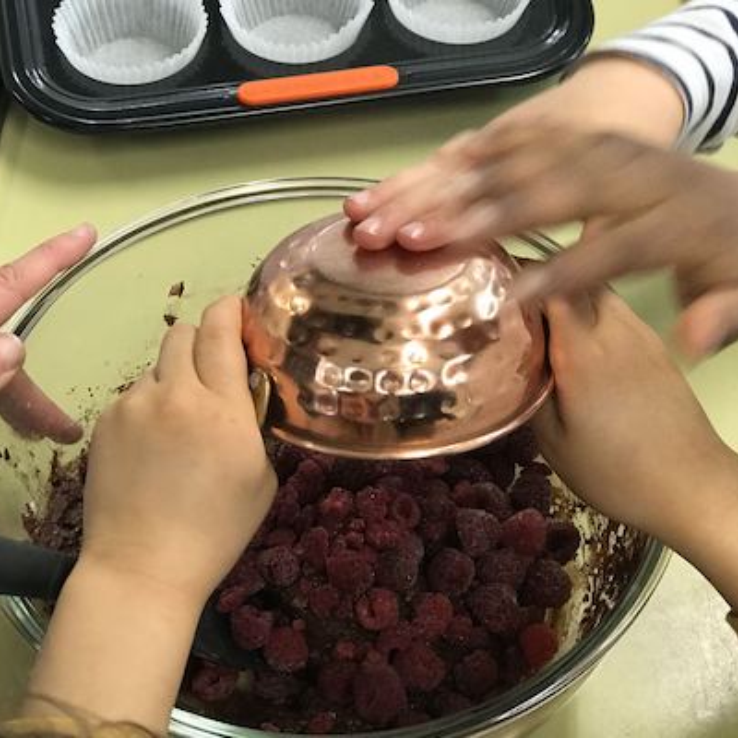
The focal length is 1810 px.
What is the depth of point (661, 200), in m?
0.67
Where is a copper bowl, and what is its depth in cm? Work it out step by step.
Pixel: (392, 345)
Edges: (244, 323), (550, 375)
Span in pixels = sqrt((550 - 244)^2 + (375 - 323)^2) = 310 px
Physical span: about 11.5 cm
Depth = focal length * physical span / span in pixels = 1810 * 11.5 / 310 = 67.1 cm
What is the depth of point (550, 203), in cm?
66.9
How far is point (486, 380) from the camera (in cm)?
67.3
